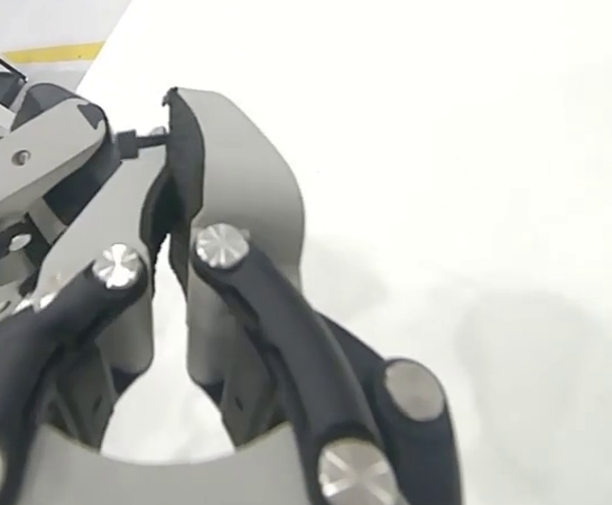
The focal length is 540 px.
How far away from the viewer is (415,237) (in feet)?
0.972

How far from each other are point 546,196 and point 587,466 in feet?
0.361

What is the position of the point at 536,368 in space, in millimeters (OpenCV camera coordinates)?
(90, 42, 254)

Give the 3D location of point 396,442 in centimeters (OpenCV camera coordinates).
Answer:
(1.0, 2.3, 7.8)

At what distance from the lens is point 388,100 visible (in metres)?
0.335

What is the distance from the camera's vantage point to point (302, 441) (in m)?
0.072

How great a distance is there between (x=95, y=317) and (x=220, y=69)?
1.292 ft

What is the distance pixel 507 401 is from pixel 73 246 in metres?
0.212

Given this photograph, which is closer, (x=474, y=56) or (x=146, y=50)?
(x=474, y=56)

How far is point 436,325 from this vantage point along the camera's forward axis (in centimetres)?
27.7

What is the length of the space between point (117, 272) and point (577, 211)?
239mm

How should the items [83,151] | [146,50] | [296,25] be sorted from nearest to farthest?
[83,151] → [296,25] → [146,50]

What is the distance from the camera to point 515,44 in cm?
30.7

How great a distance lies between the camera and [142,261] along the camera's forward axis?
0.084 meters

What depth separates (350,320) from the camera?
29.6 centimetres

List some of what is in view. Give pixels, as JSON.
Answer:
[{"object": "tie", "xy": [139, 140]}]

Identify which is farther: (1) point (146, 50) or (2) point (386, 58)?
(1) point (146, 50)

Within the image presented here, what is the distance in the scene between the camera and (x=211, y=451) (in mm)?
305
